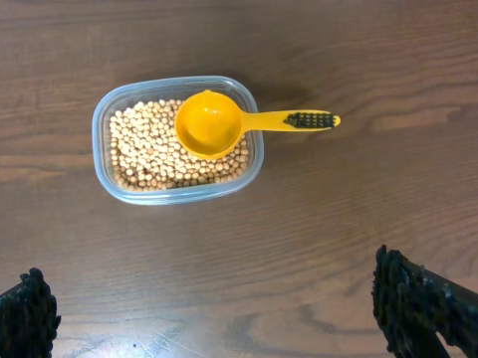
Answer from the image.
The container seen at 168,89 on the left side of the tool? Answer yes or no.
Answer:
Yes
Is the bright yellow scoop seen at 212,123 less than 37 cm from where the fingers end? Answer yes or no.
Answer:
Yes
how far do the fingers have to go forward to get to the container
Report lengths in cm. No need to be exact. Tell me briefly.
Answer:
25 cm in the pointing direction.
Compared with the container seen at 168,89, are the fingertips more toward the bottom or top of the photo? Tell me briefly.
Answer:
The fingertips are closer to the bottom edge than the container seen at 168,89.
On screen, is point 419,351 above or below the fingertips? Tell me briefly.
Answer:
In the photo, point 419,351 is below the fingertips.
